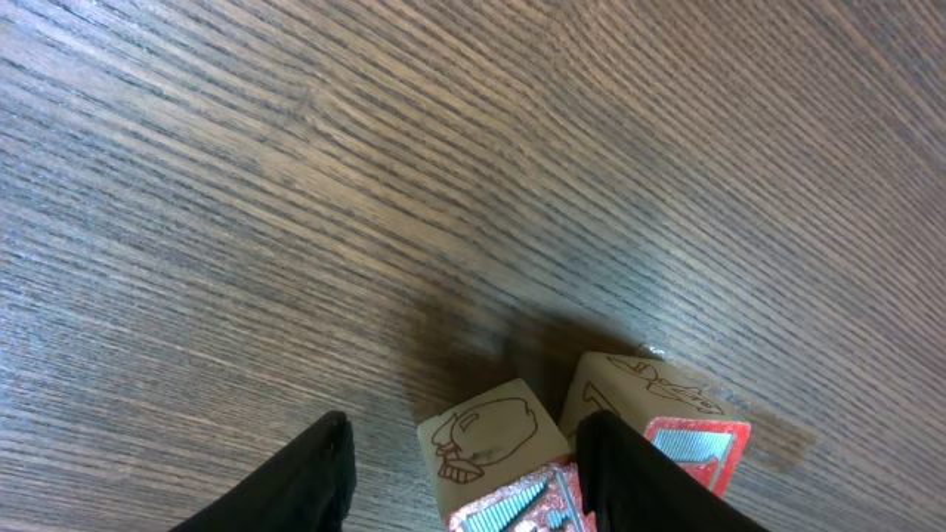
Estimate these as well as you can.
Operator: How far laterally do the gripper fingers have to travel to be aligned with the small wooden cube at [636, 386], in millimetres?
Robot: 39 mm right
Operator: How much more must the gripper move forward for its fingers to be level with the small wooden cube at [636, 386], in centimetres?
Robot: 1.8 cm
